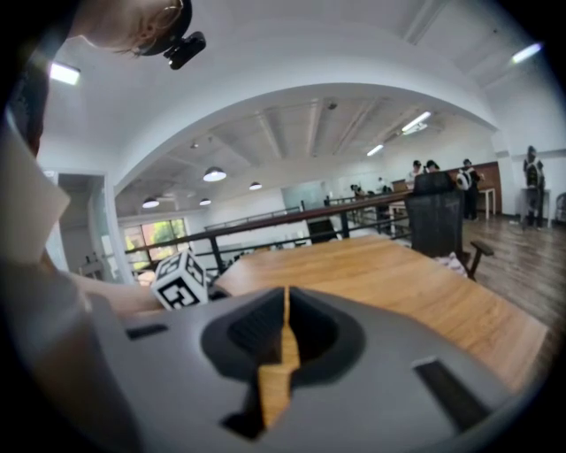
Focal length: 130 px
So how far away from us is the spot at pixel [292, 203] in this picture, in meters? approx. 6.524 m
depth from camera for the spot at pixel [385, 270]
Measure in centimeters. approx. 42.7 cm
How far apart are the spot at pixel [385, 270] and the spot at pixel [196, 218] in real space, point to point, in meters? approx. 7.960 m
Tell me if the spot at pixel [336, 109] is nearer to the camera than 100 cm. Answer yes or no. no
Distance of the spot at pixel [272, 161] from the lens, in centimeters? approx. 608.9 cm
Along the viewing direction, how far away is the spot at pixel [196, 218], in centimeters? approx. 636.4 cm
